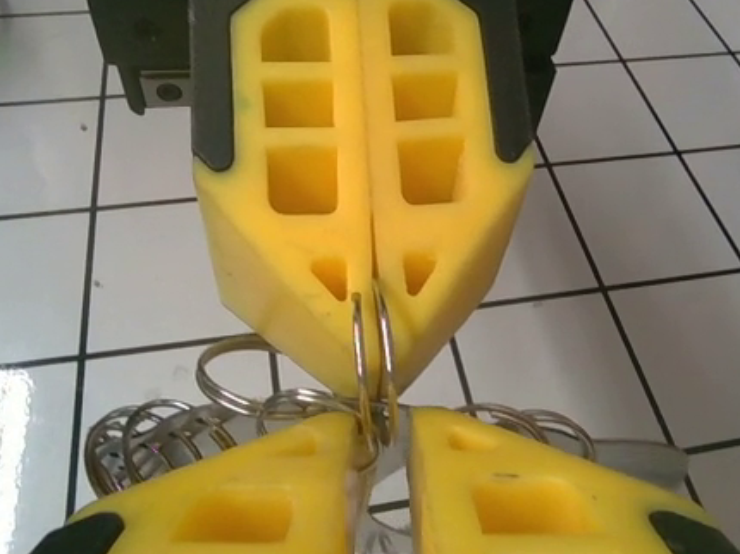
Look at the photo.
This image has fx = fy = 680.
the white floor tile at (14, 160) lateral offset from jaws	9.2 inches to the left
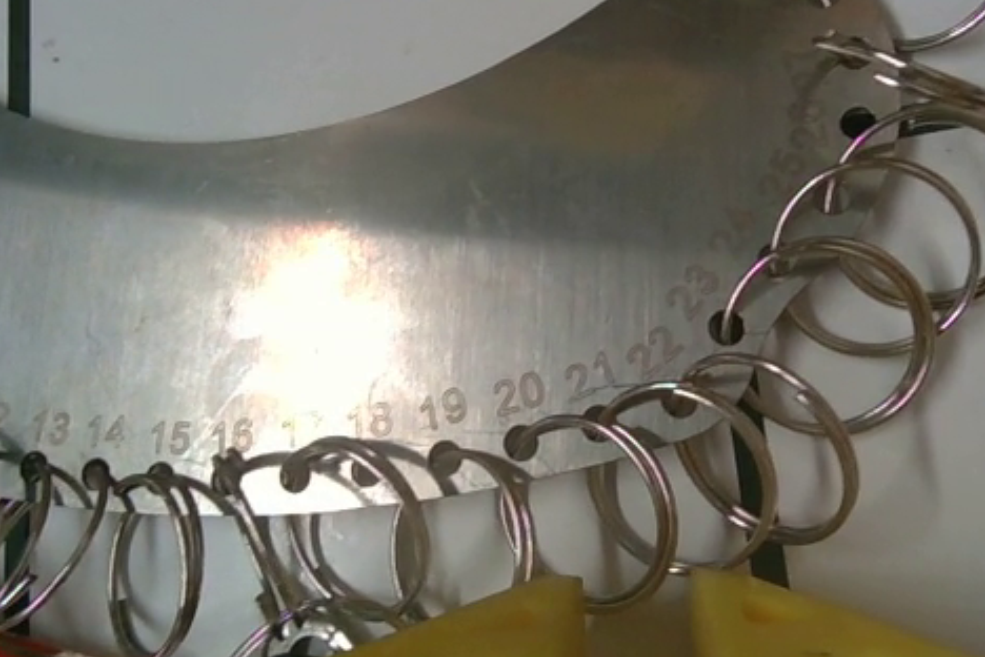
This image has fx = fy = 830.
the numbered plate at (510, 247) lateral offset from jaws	0.6 inches to the left
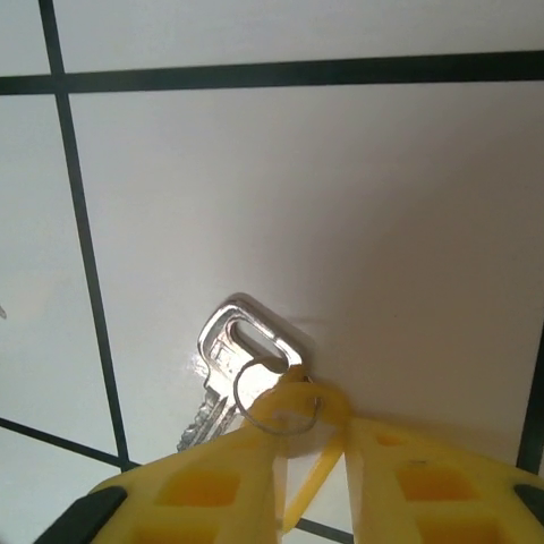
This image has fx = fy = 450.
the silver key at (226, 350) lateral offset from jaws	0.8 inches to the left
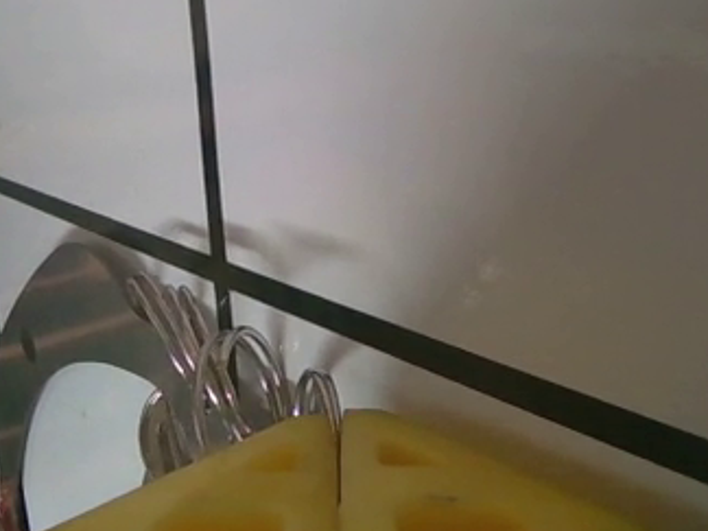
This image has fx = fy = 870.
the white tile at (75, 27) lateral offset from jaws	1.7 inches to the left
